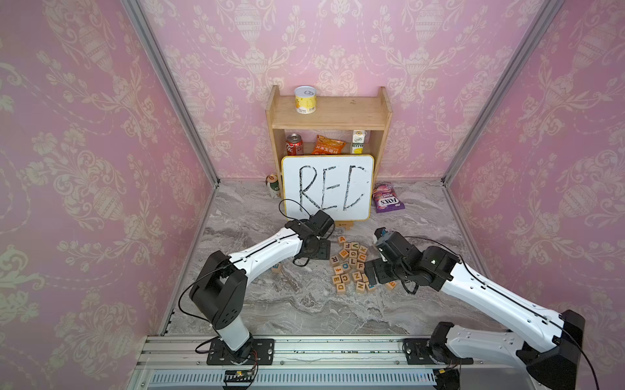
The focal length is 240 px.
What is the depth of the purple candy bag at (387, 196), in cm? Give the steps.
Actual span ≈ 15.2 cm
Edge pixels: (384, 181), (390, 211)
Span in the image = √((390 − 384)² + (211 − 181)²) = 31 px
Depth = focal length × actual span / span in the image = 240 × 15.2 / 31 = 117.7 cm
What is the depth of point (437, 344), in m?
0.658
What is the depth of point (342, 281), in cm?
87.0
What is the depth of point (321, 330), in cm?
80.0
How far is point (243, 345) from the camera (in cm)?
64.4
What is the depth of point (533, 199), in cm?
77.8
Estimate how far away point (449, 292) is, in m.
0.496
